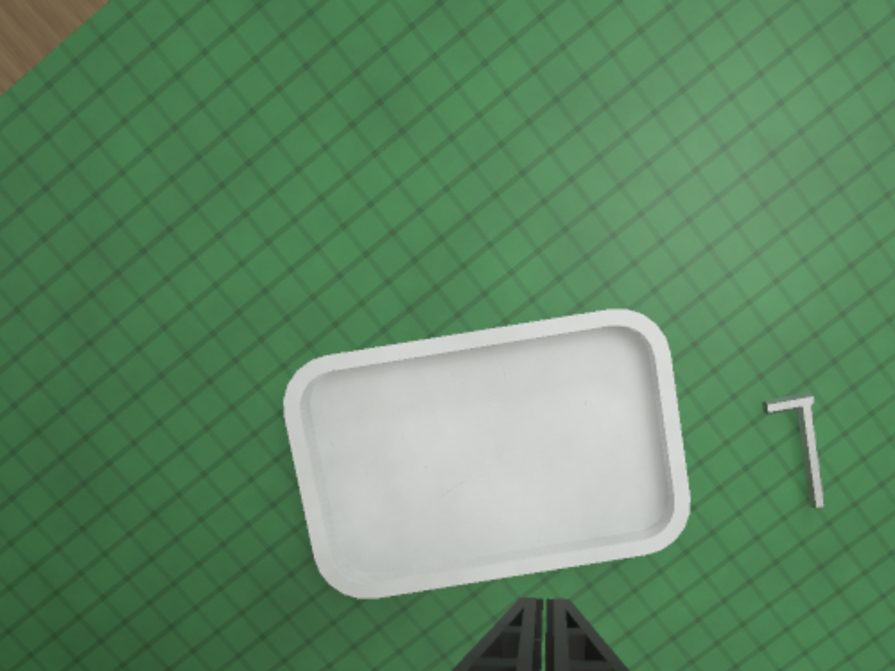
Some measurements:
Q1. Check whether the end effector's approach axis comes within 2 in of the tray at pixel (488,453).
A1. yes

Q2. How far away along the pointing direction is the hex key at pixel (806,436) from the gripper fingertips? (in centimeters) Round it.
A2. About 17 cm.

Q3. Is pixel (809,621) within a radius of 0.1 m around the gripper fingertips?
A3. no

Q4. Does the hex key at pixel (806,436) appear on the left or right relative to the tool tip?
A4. Right, I think.

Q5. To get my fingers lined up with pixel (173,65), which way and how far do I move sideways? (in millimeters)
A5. 180 mm left, approximately.

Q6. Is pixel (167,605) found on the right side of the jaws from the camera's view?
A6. no

